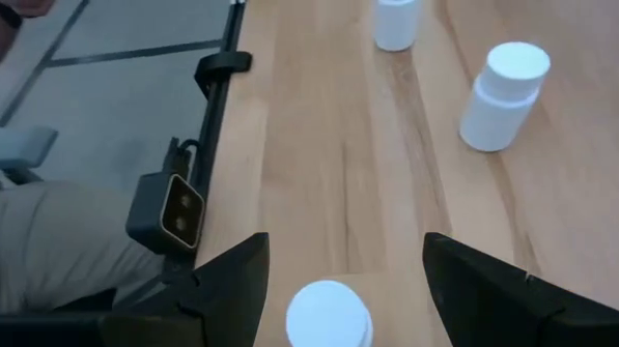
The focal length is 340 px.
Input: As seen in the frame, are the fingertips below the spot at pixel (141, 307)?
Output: No.
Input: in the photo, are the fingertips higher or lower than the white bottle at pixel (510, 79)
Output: Lower.
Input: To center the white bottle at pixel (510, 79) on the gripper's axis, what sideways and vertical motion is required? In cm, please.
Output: 11.1cm to the right, then 4.7cm up.
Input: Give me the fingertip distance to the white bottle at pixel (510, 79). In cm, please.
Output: 17.2cm.
